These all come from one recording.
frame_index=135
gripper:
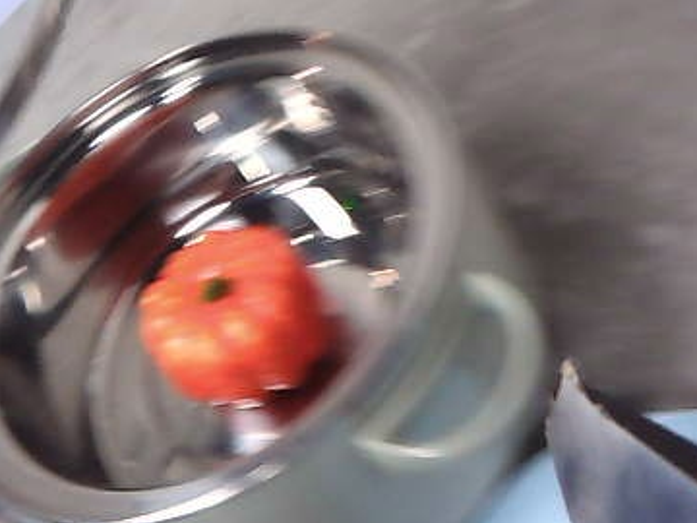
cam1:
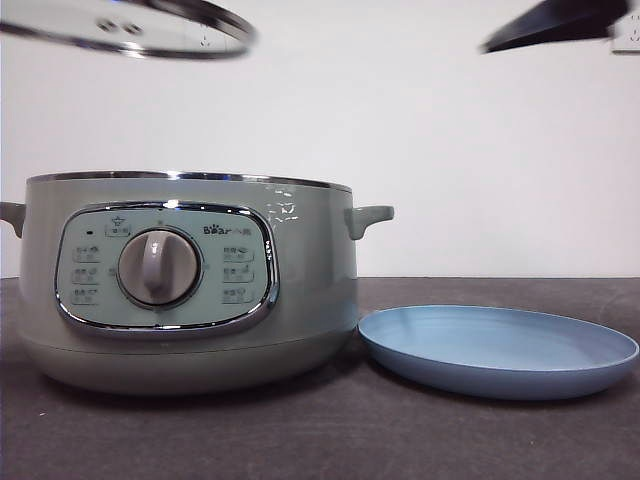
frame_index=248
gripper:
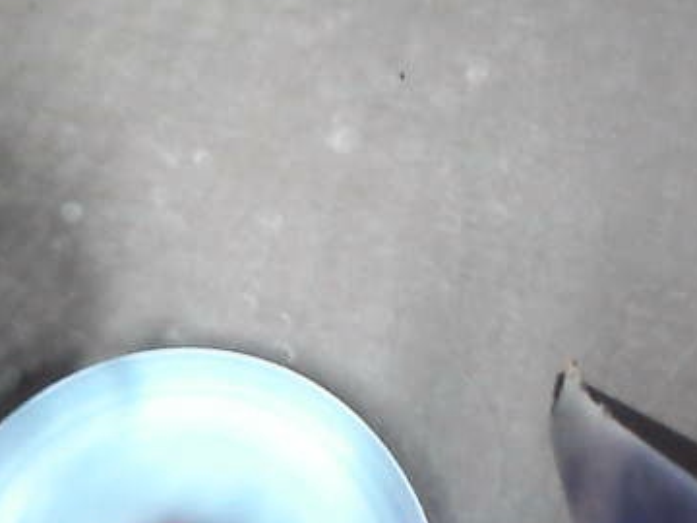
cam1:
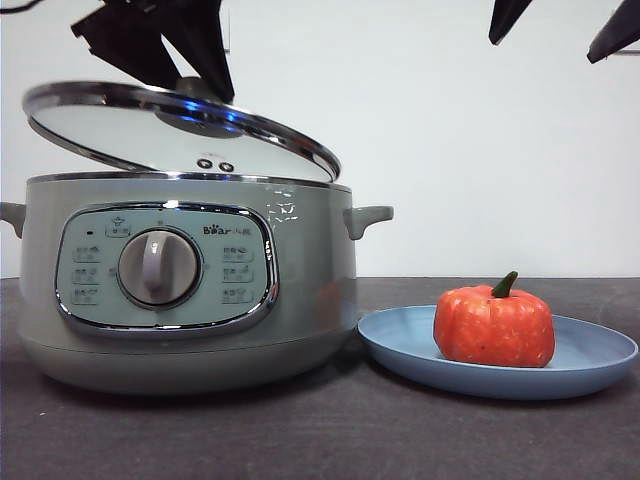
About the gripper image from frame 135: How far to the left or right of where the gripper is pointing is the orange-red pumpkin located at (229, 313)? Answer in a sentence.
With respect to the gripper tips, the lateral displacement of the orange-red pumpkin located at (229, 313) is 12 millimetres to the left.

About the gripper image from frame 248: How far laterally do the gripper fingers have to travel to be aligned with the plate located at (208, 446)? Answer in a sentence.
The sideways correction needed to align the end effector with the plate located at (208, 446) is 21 millimetres to the left.

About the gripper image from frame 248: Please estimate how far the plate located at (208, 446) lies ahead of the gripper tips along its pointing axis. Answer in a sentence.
The gripper's remaining advance to be level with the plate located at (208, 446) is 193 millimetres.

